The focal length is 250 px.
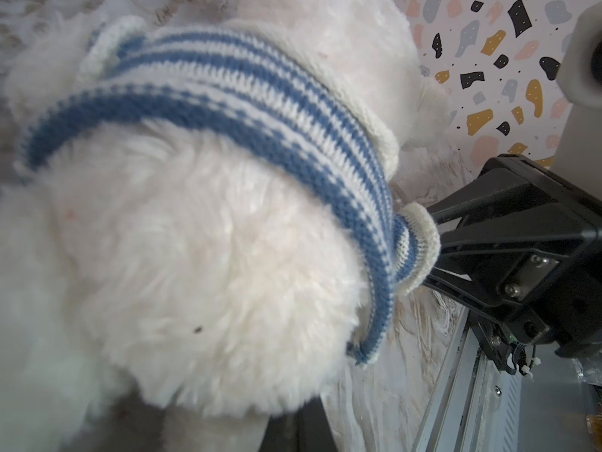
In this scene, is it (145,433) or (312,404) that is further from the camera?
(145,433)

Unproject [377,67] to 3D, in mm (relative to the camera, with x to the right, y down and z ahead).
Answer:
(33, -63, 112)

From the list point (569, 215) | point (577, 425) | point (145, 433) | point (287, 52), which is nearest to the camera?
point (287, 52)

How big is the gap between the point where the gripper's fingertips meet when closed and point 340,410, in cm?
8.4

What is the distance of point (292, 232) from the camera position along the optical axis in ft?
0.202

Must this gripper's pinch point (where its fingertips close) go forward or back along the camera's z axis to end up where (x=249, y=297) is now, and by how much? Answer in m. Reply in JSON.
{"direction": "back", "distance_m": 0.034}

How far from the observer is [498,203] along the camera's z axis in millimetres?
147

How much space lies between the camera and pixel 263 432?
0.065 m

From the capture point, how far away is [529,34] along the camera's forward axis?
19.87 inches

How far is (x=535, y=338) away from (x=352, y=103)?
0.503 feet

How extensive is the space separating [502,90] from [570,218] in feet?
1.904

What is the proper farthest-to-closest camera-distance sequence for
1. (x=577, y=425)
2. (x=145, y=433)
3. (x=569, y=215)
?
(x=577, y=425), (x=569, y=215), (x=145, y=433)

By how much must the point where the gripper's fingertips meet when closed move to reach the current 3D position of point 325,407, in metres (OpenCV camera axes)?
(0.017, 0.046, 0.056)

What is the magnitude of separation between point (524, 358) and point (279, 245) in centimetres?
49.1

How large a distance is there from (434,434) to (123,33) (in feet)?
0.958

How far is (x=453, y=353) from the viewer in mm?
258

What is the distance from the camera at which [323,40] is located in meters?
0.097

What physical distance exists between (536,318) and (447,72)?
0.616 m

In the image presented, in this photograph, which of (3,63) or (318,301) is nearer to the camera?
(318,301)

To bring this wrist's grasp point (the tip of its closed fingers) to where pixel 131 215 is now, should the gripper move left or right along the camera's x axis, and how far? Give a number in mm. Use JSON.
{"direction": "left", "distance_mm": 33}

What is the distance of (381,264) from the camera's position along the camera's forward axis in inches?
3.01

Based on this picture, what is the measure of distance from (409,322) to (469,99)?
22.08 inches

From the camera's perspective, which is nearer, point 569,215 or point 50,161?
point 50,161

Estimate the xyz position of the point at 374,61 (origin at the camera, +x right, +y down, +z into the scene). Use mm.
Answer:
(31, -65, 111)

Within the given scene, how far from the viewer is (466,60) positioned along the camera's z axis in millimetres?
563

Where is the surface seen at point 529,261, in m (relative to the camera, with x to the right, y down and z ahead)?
(0.116, 0.017, 0.130)

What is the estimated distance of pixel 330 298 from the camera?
6.8 cm
